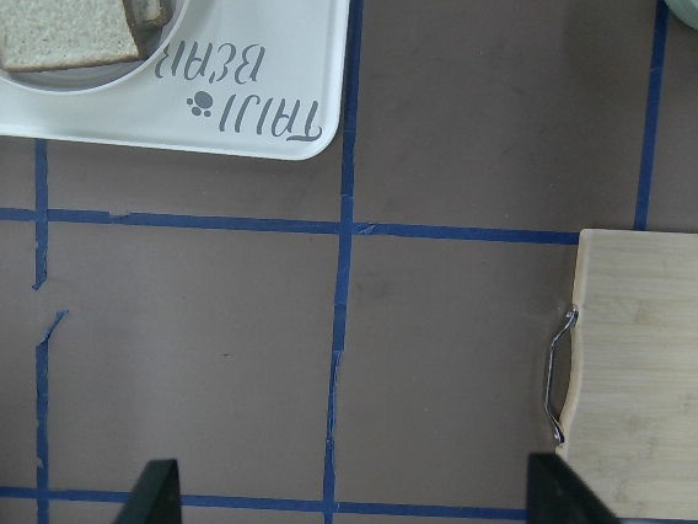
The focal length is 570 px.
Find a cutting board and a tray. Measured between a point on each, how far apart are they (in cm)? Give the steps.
Cutting board: at (631, 407), depth ≈ 46.1 cm
Tray: at (246, 81), depth ≈ 44.2 cm
Offset across the image ≈ 40.2 cm
Depth offset = 46.1 − 44.2 = 1.9 cm
Total distance = √(offset across the image² + depth offset²) = √(40.2² + 1.9²) = 40.2 cm
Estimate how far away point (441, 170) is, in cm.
45.3
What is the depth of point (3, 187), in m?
0.452
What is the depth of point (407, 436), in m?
0.480
